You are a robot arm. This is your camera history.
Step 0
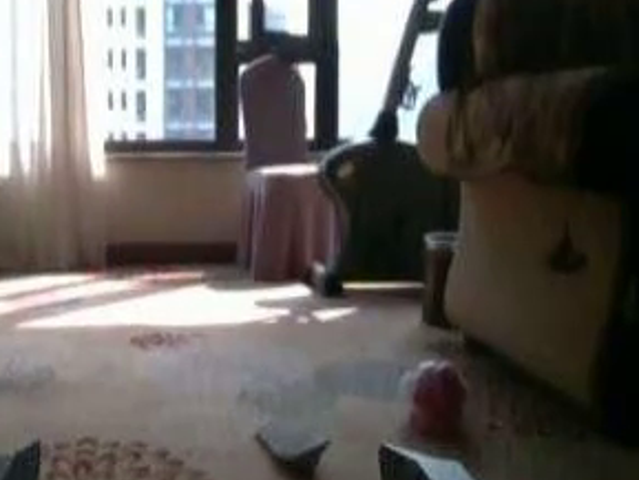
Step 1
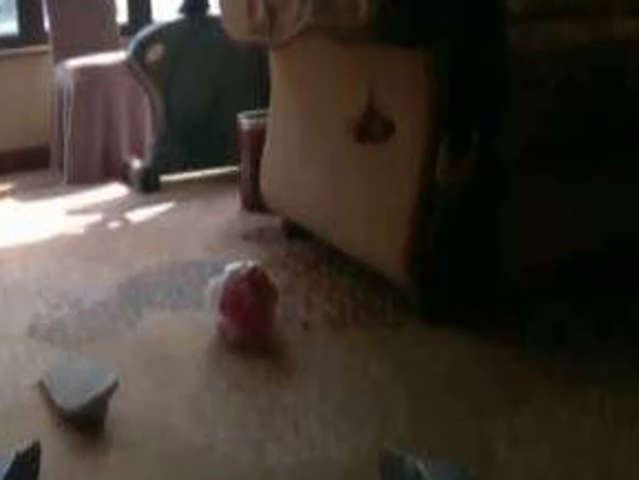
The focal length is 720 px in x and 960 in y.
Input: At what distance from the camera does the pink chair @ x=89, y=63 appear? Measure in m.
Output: 3.19 metres
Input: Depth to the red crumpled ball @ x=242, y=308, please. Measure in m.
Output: 1.51 metres
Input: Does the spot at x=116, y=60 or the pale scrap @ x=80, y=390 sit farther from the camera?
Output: the spot at x=116, y=60
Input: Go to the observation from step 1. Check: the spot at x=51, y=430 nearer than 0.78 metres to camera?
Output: no
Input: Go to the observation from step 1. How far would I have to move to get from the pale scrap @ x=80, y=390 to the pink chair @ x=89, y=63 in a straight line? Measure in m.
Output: 2.19 metres
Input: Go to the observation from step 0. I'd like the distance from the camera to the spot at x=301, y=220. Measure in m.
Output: 3.73 metres
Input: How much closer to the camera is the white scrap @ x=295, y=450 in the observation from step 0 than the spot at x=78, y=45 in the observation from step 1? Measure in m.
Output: 1.96 metres
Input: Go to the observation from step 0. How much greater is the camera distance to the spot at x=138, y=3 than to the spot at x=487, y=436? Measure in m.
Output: 2.26 metres
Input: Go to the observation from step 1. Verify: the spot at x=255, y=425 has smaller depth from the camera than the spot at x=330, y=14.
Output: yes
